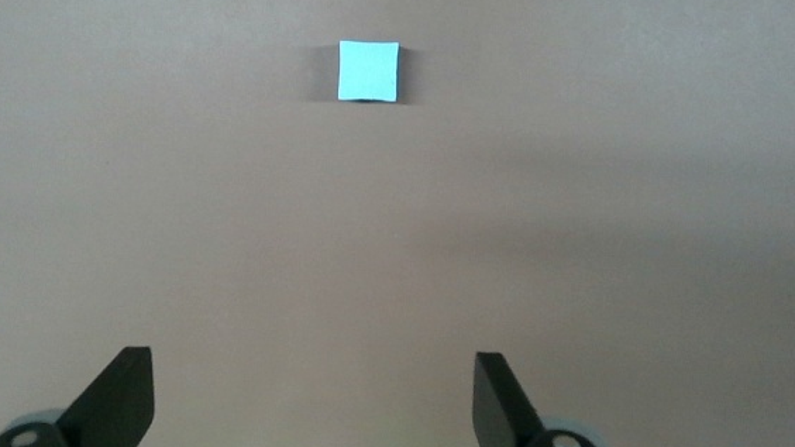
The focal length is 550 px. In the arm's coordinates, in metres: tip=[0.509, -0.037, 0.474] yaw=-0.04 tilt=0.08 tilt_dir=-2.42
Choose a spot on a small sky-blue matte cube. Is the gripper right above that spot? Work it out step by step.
Small sky-blue matte cube: pixel (367, 61)
Spot straight below the gripper: (363, 171)
Error right in the picture: about 0.008 m
Error up in the picture: about 0.121 m
Picture right, in the arm's axes = (cos(yaw), sin(yaw)) = (cos(-0.04), sin(-0.04)) = (0.999, -0.040)
Picture up, in the arm's axes = (-sin(yaw), cos(yaw)) = (0.040, 0.999)
Move = error right * picture right + error up * picture up = 0.008 * (0.999, -0.040) + 0.121 * (0.040, 0.999) = (0.013, 0.121) m
Target = tip + move = (0.509, -0.037) + (0.013, 0.121) = (0.522, 0.084) m
Length of the move = sqrt(0.013^2 + 0.121^2) = 0.122 m
Lined up (within 0.02 m)? 0.122 >= 0.02, so no
